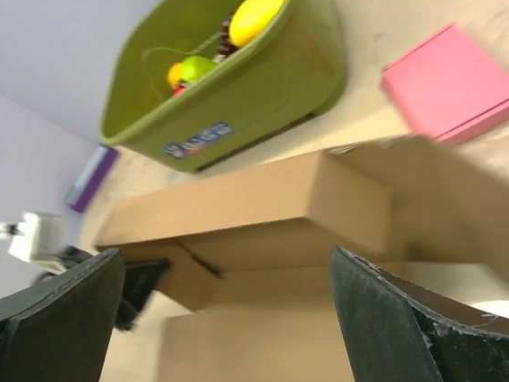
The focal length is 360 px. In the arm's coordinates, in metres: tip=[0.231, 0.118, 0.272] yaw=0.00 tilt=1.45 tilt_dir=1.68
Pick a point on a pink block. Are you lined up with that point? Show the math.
Pink block: at (448, 87)
Where the gripper would land if lowered vertically: (418, 341)
Gap right in the image ≈ 0.099 m
Gap up in the image ≈ 0.229 m
Image right, in the arm's axes = (cos(yaw), sin(yaw)) = (cos(0.00), sin(0.00)) = (1.000, 0.000)
Image up, in the arm's axes = (-sin(yaw), cos(yaw)) = (0.000, 1.000)
Move = gap right × image right + gap up × image up = 0.099 × (1.000, 0.000) + 0.229 × (0.000, 1.000) = (0.099, 0.229) m
Goal = tip + move = (0.231, 0.118) + (0.099, 0.229) = (0.330, 0.347) m
Length of the move = √(0.099² + 0.229²) = 0.249 m
Lined up (within 0.02 m)? 0.249 ≥ 0.02, so no
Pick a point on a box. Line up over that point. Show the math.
Box: at (249, 236)
Where the gripper would land if lowered vertically: (418, 341)
Gap right in the image ≈ -0.115 m
Gap up in the image ≈ 0.110 m
Image right, in the arm's axes = (cos(yaw), sin(yaw)) = (cos(0.00), sin(0.00)) = (1.000, 0.000)
Image up, in the arm's axes = (-sin(yaw), cos(yaw)) = (0.000, 1.000)
Move = gap right × image right + gap up × image up = -0.115 × (1.000, 0.000) + 0.110 × (0.000, 1.000) = (-0.115, 0.110) m
Goal = tip + move = (0.231, 0.118) + (-0.115, 0.110) = (0.116, 0.228) m
Length of the move = √((-0.115)² + 0.110²) = 0.159 m
Lined up already (within 0.02 m)? 0.159 ≥ 0.02, so no
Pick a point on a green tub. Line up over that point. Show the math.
Green tub: at (285, 78)
Where the gripper would land if lowered vertically: (418, 341)
Gap right in the image ≈ -0.042 m
Gap up in the image ≈ 0.288 m
Image right, in the arm's axes = (cos(yaw), sin(yaw)) = (cos(0.00), sin(0.00)) = (1.000, 0.000)
Image up, in the arm's axes = (-sin(yaw), cos(yaw)) = (0.000, 1.000)
Move = gap right × image right + gap up × image up = -0.042 × (1.000, 0.000) + 0.288 × (0.000, 1.000) = (-0.042, 0.288) m
Goal = tip + move = (0.231, 0.118) + (-0.042, 0.288) = (0.189, 0.406) m
Length of the move = √((-0.042)² + 0.288²) = 0.291 m
Lined up already (within 0.02 m)? 0.291 ≥ 0.02, so no
